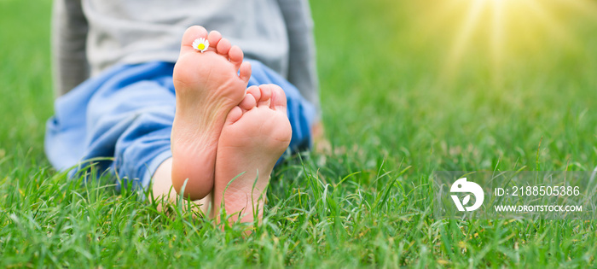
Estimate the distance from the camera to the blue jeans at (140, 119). Approx. 46.8 inches.
